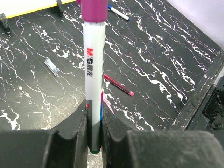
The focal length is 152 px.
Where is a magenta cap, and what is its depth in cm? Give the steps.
Position in the image: (94, 8)
Edge pixels: (81, 11), (107, 11)
Span in pixels = 107 - 81 = 26 px
Physical span ≈ 1.1 cm
Depth = focal length × physical span / span in pixels = 152 × 1.1 / 26 = 6.4 cm
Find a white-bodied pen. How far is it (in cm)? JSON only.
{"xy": [94, 80], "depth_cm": 7.9}
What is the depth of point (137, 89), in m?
0.402
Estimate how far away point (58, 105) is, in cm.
32.7
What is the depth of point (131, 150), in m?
0.034
